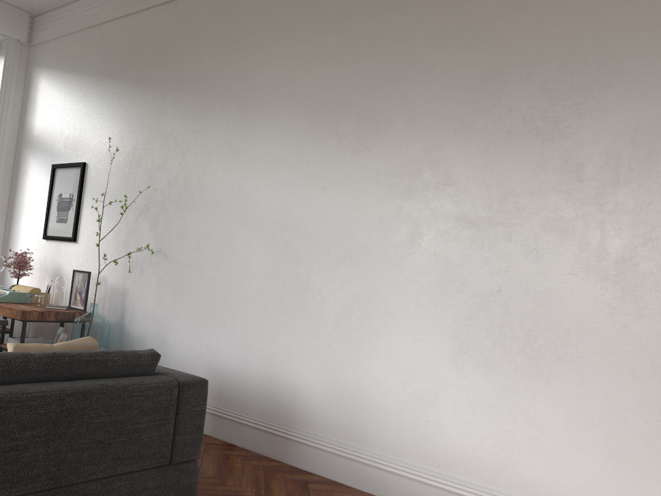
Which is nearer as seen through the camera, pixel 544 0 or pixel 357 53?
pixel 544 0

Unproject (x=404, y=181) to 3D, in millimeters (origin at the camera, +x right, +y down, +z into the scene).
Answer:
(466, -416, 3812)

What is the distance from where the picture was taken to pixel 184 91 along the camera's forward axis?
17.4ft

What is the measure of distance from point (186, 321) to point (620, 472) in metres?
3.32

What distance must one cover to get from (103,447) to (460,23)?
122 inches

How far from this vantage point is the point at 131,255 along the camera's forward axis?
550cm

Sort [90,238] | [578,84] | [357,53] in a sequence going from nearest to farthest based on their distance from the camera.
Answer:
[578,84] < [357,53] < [90,238]

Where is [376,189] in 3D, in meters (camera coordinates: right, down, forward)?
(0.30, -0.38, 3.94)

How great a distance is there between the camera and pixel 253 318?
14.7 ft

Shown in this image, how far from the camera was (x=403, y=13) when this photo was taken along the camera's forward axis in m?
3.97

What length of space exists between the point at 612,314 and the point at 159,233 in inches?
147

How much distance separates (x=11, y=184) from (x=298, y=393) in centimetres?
495

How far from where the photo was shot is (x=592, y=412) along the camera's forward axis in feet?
9.81

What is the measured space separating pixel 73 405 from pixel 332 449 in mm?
1753

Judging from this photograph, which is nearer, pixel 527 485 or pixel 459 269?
pixel 527 485

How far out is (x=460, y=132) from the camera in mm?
3611

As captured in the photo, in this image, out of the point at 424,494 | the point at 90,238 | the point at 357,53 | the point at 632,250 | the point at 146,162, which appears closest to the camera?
the point at 632,250

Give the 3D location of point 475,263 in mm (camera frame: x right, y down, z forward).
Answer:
(833, 90, 3457)

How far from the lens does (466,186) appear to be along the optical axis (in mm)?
3548

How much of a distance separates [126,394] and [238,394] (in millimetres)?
1595

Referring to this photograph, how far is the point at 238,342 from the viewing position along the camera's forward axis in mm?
4541

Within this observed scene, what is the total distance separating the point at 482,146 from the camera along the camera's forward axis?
138 inches
